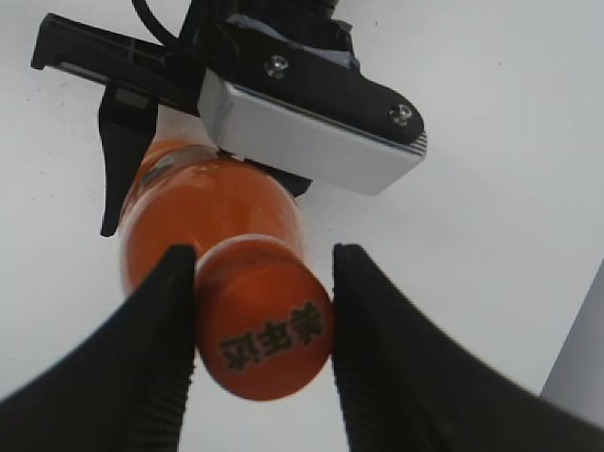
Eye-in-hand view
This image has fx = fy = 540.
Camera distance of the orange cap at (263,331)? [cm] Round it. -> around 11 cm
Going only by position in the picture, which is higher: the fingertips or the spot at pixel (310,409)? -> the fingertips
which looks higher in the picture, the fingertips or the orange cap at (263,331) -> the fingertips
